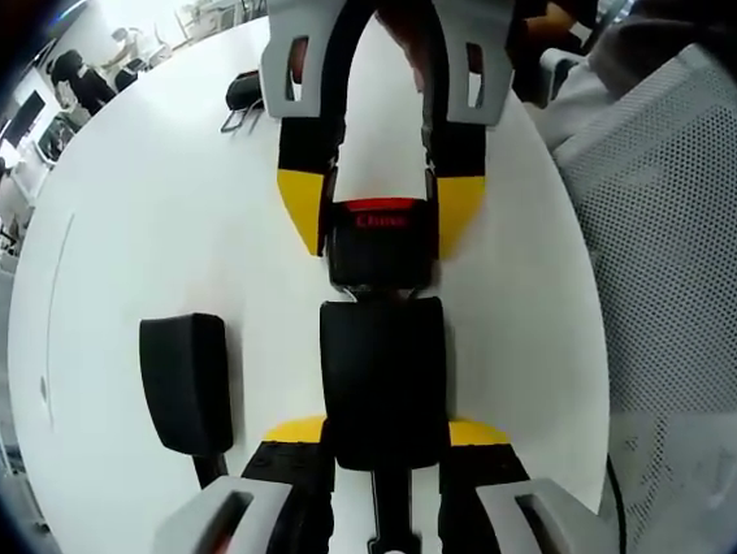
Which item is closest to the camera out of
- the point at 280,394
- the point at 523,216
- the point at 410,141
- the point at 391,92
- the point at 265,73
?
the point at 265,73

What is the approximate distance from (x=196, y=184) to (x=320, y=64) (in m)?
0.155

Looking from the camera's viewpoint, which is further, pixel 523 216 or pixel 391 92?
pixel 391 92

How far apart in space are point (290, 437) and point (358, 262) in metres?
0.078

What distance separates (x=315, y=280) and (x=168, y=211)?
0.482ft

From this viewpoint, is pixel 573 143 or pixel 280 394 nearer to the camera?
pixel 280 394

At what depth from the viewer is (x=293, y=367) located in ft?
0.436

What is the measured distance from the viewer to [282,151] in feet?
0.337

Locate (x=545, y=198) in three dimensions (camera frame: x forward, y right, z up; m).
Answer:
(0.153, 0.118, 0.054)

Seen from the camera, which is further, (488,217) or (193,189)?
(193,189)

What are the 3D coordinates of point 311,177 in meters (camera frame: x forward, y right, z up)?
(0.107, -0.024, 0.041)

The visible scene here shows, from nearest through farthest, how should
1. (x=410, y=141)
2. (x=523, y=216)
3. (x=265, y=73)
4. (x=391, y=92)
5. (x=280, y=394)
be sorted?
(x=265, y=73) < (x=280, y=394) < (x=523, y=216) < (x=410, y=141) < (x=391, y=92)

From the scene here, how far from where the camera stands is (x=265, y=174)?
0.173 metres

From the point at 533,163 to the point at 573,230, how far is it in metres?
0.058

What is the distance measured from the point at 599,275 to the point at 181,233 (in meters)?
0.306

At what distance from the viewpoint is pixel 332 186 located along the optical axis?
122mm

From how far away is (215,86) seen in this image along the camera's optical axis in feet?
0.769

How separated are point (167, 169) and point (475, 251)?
0.875 feet

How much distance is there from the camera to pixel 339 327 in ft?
0.350

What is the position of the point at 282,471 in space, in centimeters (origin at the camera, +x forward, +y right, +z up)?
(6.1, -2.5, -5.4)

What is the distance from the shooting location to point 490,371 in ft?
0.409

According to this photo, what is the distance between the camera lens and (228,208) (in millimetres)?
167

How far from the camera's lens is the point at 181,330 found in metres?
0.111
